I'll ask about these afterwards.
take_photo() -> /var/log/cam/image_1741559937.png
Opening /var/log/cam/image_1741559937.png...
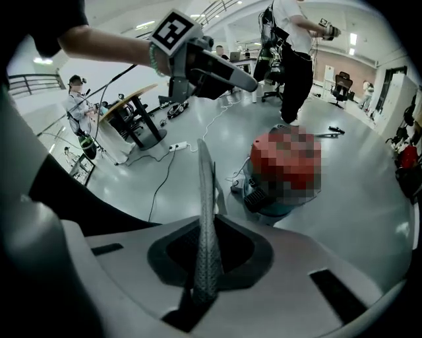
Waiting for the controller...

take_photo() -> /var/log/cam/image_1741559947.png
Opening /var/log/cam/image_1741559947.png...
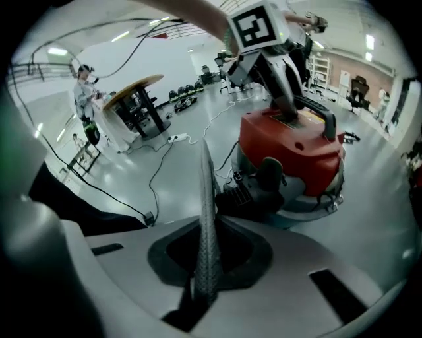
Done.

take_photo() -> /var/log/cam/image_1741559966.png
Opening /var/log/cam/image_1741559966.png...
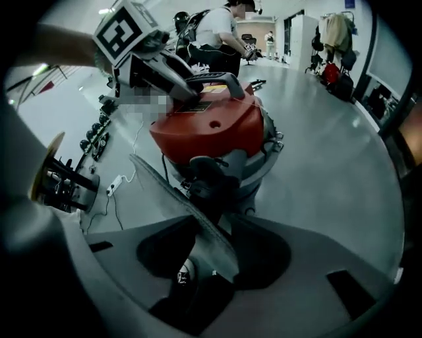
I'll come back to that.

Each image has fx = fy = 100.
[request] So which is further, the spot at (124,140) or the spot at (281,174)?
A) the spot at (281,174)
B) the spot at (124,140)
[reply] B) the spot at (124,140)
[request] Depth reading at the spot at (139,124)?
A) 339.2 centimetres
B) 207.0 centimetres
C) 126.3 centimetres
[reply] C) 126.3 centimetres
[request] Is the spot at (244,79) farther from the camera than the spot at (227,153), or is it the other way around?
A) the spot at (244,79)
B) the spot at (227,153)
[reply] A) the spot at (244,79)
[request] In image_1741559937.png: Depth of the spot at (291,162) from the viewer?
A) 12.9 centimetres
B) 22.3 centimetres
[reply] B) 22.3 centimetres
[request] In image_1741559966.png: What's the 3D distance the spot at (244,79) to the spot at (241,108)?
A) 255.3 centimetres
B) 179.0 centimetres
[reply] B) 179.0 centimetres
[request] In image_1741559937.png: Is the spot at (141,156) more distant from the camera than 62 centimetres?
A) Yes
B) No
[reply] A) Yes
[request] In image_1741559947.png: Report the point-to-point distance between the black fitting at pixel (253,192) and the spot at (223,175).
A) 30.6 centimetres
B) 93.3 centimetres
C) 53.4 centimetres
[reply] C) 53.4 centimetres
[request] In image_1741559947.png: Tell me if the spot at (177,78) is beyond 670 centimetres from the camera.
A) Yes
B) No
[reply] B) No
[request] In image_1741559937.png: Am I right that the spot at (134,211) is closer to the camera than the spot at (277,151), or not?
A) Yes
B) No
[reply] B) No
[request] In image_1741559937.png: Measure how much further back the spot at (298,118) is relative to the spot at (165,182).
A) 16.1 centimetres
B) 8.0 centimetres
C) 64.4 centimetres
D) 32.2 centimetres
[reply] A) 16.1 centimetres
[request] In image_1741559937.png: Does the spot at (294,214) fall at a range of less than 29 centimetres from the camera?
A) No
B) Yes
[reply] A) No
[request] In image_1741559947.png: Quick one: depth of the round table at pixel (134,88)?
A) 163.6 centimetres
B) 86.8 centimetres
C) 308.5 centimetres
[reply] B) 86.8 centimetres
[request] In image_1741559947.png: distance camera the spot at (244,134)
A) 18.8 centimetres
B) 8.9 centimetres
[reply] A) 18.8 centimetres
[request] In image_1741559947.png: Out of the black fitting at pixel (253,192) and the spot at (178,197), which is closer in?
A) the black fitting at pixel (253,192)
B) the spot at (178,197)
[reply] A) the black fitting at pixel (253,192)
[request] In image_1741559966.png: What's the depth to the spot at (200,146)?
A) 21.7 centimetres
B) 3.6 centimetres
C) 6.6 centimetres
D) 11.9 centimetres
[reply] D) 11.9 centimetres
